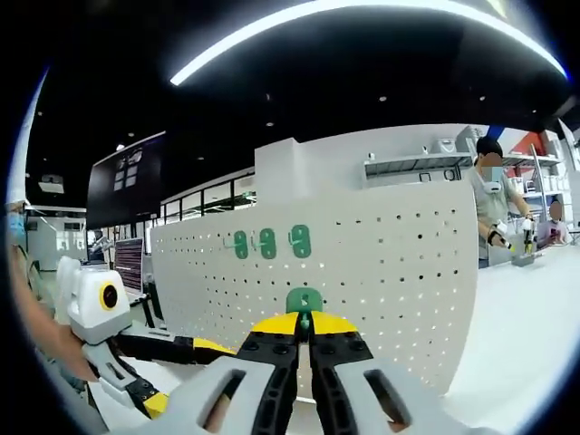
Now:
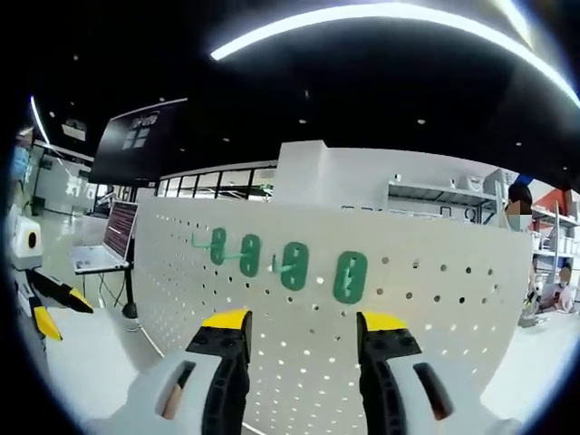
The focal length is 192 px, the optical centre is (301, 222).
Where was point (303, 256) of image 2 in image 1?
[305, 233]
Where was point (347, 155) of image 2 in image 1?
[319, 146]
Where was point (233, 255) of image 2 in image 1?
[254, 247]
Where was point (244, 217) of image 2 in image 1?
[256, 217]
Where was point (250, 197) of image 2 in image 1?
[236, 207]
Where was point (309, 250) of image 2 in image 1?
[308, 228]
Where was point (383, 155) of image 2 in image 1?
[353, 138]
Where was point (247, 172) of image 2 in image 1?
[227, 184]
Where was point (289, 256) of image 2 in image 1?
[296, 235]
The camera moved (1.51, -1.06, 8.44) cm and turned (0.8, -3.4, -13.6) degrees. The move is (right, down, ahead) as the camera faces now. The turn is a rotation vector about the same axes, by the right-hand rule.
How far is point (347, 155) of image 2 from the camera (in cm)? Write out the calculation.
In image 1: (319, 146)
Lens distortion: small
With the camera's turn undone = (319, 146) rotated by (-0.8, 3.4, 13.6) degrees = (348, 156)
Shift in x = 348 - 347 = 1 px, too small to triangulate
Depth ~ 274.5 cm
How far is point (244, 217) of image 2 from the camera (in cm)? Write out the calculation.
In image 1: (256, 217)
Lens distortion: small
With the camera's turn undone = (256, 217) rotated by (-0.8, 3.4, 13.6) degrees = (270, 211)
Shift in x = 270 - 244 = 26 px
Pixels from centre = 270 - 301 = -31 px
Depth = (focal length * move right - pixels from centre * move ahead) / shift = (192 * 1.51 - (-31) * 8.44) / 26 = (289.92 - (-261.64)) / 26 = 551.56 / 26 = 21.2 cm
